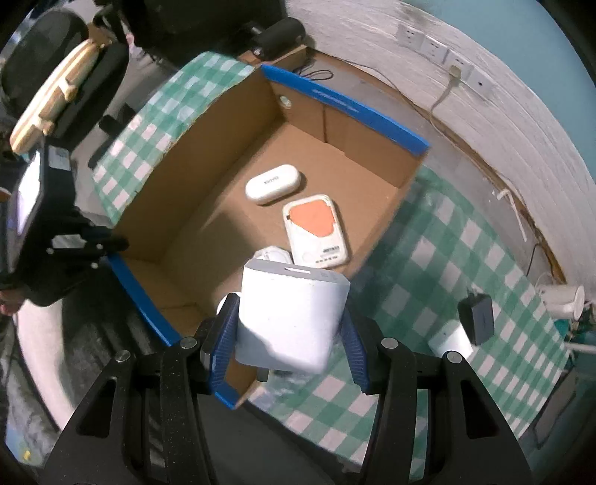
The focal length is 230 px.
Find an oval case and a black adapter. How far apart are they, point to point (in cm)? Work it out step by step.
Oval case: pixel (272, 184), depth ≈ 28.7 cm
Black adapter: pixel (477, 317), depth ≈ 21.6 cm
Difference across the image ≈ 32.1 cm
Depth difference = 28.7 − 21.6 = 7.1 cm
Total distance = √(difference across the image² + depth difference²) = √(32.1² + 7.1²) = 32.9 cm
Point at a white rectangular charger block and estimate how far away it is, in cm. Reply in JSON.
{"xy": [291, 317], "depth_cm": 9.5}
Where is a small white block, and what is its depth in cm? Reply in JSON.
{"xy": [451, 338], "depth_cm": 22.5}
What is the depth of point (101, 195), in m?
0.354
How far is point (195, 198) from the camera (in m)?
0.307
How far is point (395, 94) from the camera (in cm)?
69.9
